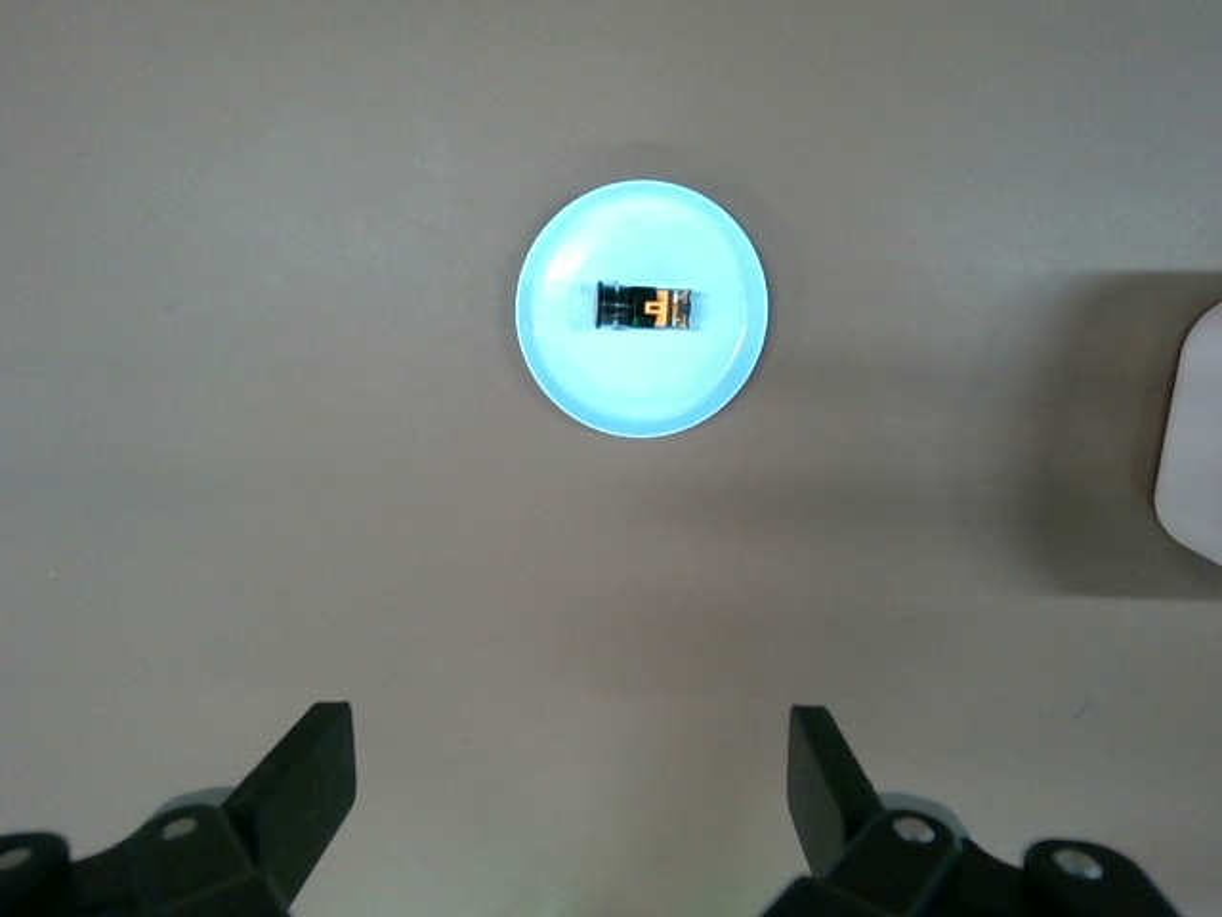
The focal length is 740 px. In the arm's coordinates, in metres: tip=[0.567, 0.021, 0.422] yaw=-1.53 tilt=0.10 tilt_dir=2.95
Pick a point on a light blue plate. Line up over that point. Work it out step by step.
Light blue plate: pixel (638, 234)
Spot straight below the gripper: (616, 445)
Error right in the image ≈ 0.021 m
Error up in the image ≈ 0.159 m
Image right, in the arm's axes = (cos(yaw), sin(yaw)) = (cos(-1.53), sin(-1.53)) = (0.041, -0.999)
Image up, in the arm's axes = (-sin(yaw), cos(yaw)) = (0.999, 0.041)
Move = error right × image right + error up × image up = 0.021 × (0.041, -0.999) + 0.159 × (0.999, 0.041) = (0.160, -0.014) m
Target = tip + move = (0.567, 0.021) + (0.160, -0.014) = (0.727, 0.007) m
Distance to move = √(0.160² + (-0.014)²) = 0.161 m
Lined up to begin with (within 0.02 m)? 0.161 ≥ 0.02, so no
